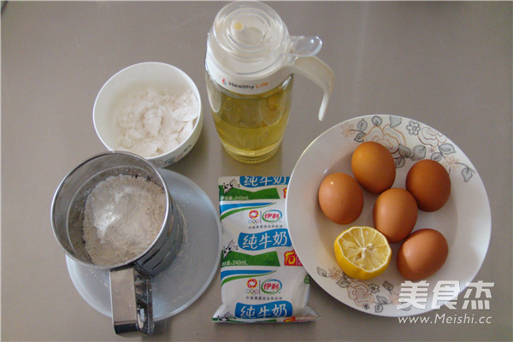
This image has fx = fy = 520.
depth at the brown egg at column 395, row 214 ... 50.7 centimeters.
the bowl rim at column 163, row 66 to the brown egg at column 395, row 214 dist ... 29.4 centimeters.
the bowl rim at column 163, row 66 depth ... 57.8 centimeters.
the white plate with floral pattern at column 446, row 221 camera range ... 53.6 centimeters.
shallower of the white ceramic bowl at column 138, row 84 and the halved lemon at column 362, row 252 ... The halved lemon.
depth at the spot at column 465, row 204 ... 53.1 centimeters.
the halved lemon at column 362, row 252 ↔ the white plate with floral pattern at column 446, row 221 distance ... 10.2 centimeters.
